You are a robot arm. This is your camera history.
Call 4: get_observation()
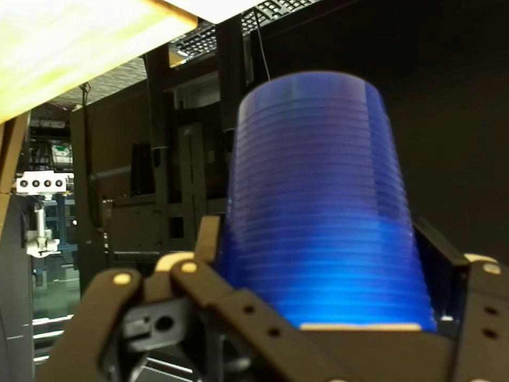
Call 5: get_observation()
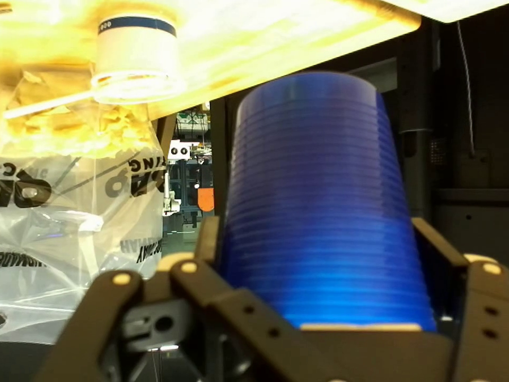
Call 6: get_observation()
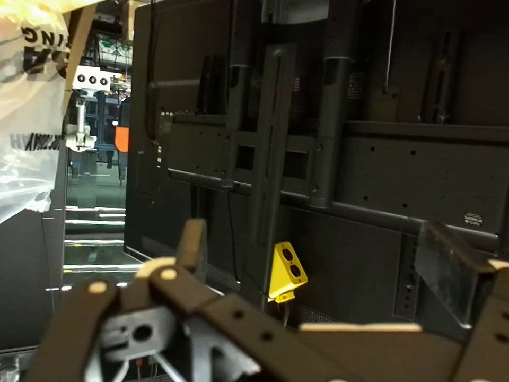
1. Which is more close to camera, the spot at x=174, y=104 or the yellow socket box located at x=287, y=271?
yellow socket box located at x=287, y=271
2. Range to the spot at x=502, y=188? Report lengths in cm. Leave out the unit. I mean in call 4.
61.1
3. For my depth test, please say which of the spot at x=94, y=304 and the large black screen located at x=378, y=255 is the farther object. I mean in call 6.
large black screen located at x=378, y=255
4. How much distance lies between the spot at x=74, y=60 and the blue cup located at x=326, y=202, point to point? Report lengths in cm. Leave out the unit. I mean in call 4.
59.8
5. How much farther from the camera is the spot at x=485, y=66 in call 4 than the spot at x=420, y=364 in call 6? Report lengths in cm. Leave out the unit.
54.5
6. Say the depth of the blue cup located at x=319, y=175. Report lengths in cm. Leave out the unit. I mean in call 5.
13.3
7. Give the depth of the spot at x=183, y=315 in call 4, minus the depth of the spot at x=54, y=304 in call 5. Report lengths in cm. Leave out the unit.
-41.9
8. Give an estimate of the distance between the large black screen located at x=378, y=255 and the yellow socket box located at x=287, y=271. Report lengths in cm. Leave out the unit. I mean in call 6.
18.7
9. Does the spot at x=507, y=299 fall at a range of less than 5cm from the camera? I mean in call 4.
No.
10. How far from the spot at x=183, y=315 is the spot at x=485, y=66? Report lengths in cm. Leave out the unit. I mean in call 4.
68.4
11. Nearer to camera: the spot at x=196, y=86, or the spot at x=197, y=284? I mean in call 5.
spot at x=197, y=284
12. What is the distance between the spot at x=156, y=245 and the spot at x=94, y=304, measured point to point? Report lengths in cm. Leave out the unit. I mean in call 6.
118.9
